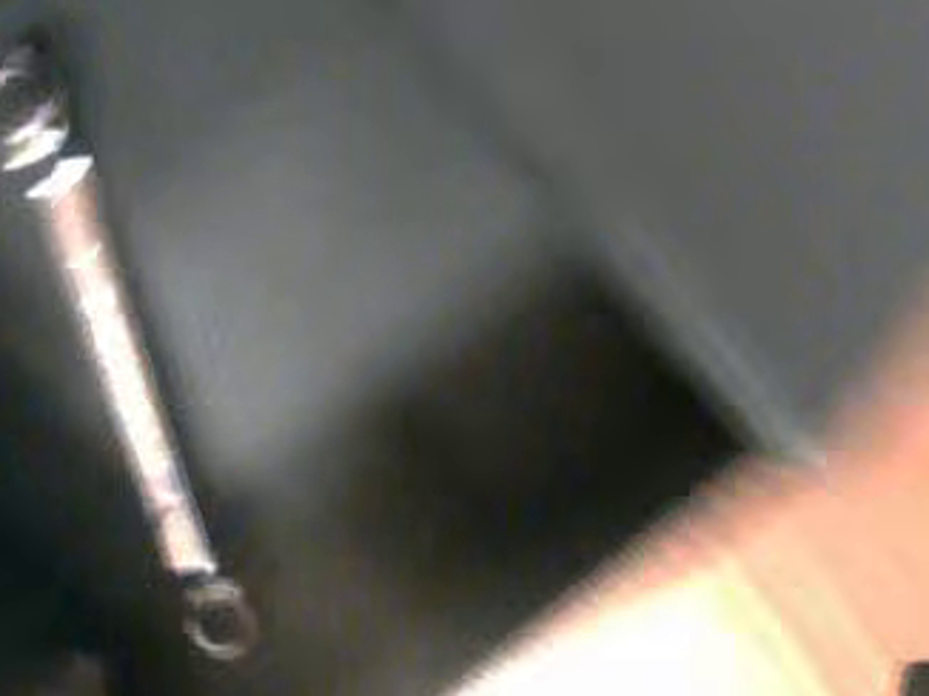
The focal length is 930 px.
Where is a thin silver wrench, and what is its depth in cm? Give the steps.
Position in the image: (24, 98)
Edge pixels: (3, 60), (246, 651)
Size in pixels = sqrt((246 - 3)**2 + (651 - 60)**2) = 639 px
Real size ~ 17.6 cm
Depth = focal length * real size / size in pixels = 930 * 17.6 / 639 = 25.6 cm
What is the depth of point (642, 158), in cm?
17.5
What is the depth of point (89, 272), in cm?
24.7
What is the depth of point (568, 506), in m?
0.273
